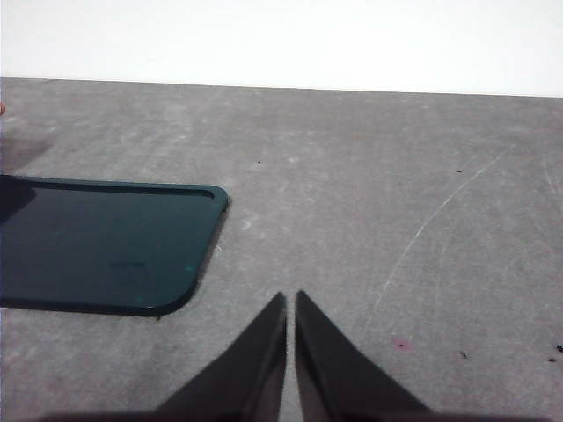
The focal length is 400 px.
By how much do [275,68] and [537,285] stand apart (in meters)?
0.531

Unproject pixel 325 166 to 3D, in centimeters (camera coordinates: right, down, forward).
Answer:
(4.1, -4.9, 44.9)

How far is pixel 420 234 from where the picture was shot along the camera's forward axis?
0.344 m

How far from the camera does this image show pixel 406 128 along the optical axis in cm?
54.5

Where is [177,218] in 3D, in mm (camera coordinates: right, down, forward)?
(-99, 8, 354)

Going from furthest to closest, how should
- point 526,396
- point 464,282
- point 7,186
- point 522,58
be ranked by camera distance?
point 522,58 > point 7,186 > point 464,282 > point 526,396

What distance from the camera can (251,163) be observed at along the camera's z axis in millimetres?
451

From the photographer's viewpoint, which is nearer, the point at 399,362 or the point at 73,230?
the point at 399,362

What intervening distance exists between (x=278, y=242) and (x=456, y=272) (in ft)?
0.461

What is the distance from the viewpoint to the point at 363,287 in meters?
0.289

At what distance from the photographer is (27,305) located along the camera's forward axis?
0.883 feet

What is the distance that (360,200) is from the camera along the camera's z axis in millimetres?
389

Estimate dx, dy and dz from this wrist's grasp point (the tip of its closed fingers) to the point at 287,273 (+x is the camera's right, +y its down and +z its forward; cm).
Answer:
(-0.2, 1.9, 17.7)

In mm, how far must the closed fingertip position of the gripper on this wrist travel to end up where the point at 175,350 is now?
150

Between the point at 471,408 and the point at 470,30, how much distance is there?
0.594m

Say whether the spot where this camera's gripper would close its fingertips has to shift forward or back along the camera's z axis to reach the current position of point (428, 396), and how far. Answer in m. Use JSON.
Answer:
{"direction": "forward", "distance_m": 0.095}

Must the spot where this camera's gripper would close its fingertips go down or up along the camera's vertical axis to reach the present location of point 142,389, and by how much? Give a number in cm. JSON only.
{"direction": "down", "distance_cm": 7.0}

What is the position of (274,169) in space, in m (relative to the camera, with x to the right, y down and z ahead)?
(-0.016, -0.045, 0.441)

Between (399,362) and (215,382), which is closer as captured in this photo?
(215,382)

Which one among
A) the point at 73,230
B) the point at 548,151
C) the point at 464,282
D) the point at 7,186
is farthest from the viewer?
the point at 548,151

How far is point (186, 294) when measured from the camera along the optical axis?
0.904 feet

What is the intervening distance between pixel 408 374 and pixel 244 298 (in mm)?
116

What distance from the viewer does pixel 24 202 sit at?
375mm

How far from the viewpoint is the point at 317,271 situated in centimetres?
30.3

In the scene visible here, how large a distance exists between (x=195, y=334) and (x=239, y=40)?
54.7 cm

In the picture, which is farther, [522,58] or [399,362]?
[522,58]

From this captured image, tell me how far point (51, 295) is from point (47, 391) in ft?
0.245
